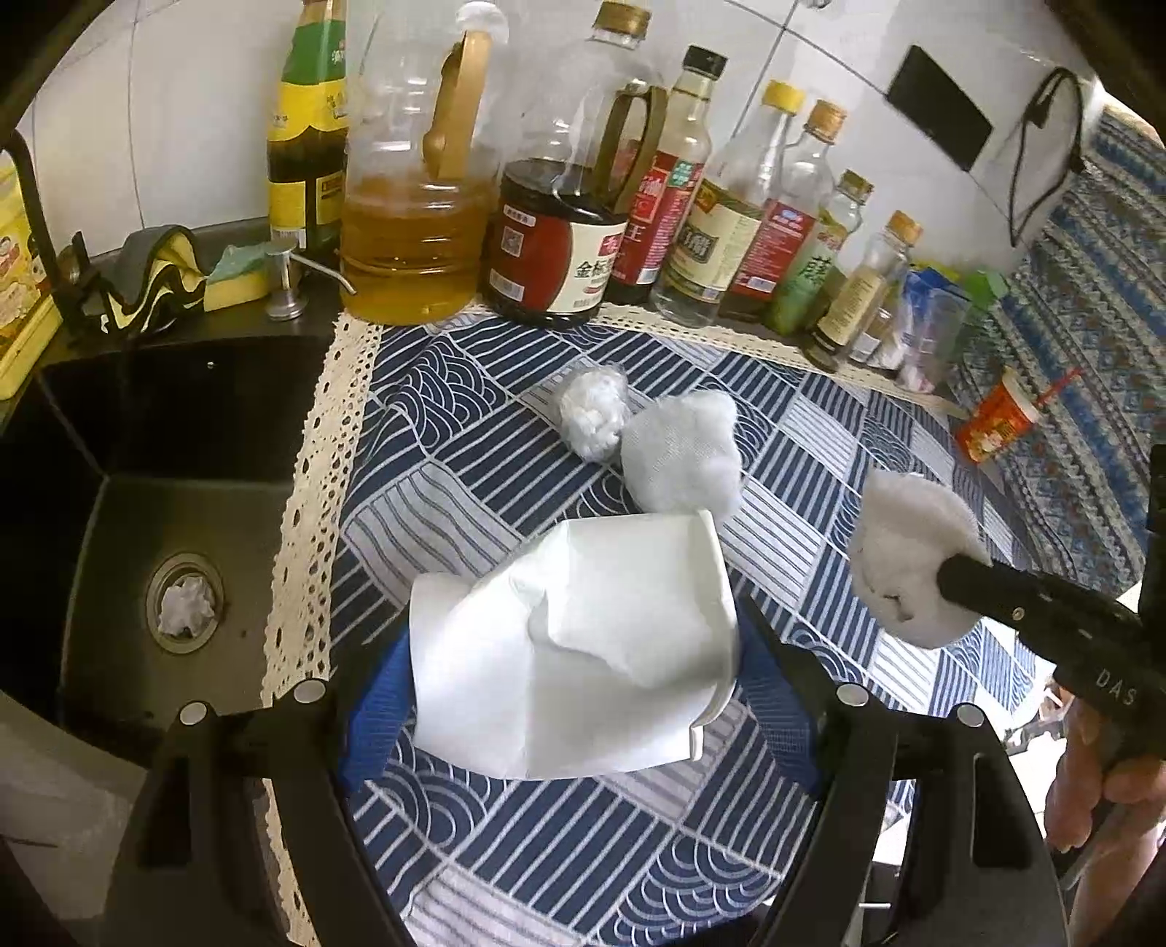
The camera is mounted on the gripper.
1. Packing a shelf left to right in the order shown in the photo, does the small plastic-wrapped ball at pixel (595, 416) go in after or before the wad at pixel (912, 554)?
before
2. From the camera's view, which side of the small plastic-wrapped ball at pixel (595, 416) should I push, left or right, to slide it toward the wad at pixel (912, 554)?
left
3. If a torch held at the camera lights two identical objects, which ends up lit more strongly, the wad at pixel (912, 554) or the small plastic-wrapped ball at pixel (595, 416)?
the wad
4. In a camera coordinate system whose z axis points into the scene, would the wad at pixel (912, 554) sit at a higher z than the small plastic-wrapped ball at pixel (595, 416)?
no
